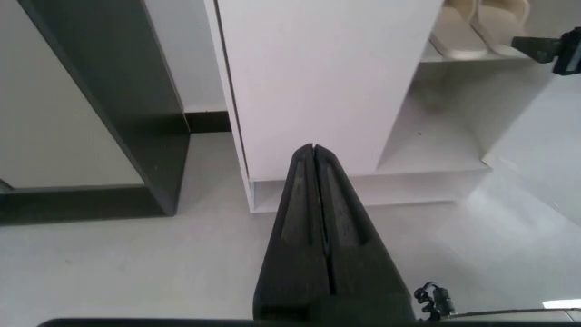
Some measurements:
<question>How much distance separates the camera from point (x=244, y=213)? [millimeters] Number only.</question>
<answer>666</answer>
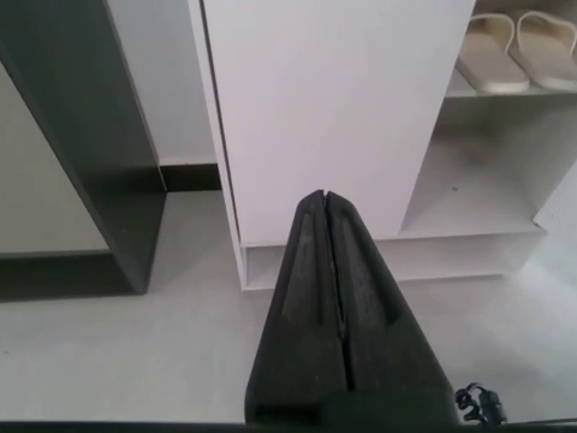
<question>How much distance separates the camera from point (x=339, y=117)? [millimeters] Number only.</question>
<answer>433</answer>
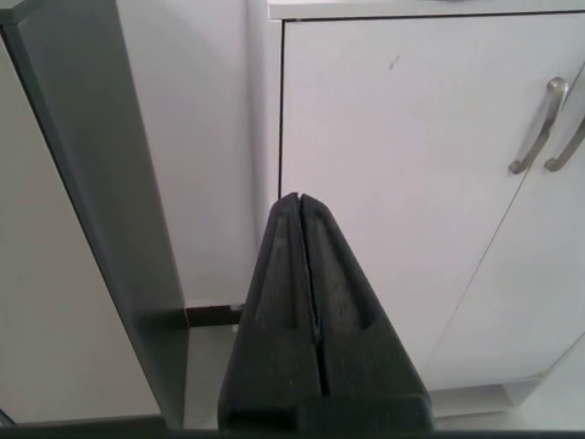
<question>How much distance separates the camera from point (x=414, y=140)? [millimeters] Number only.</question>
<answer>375</answer>
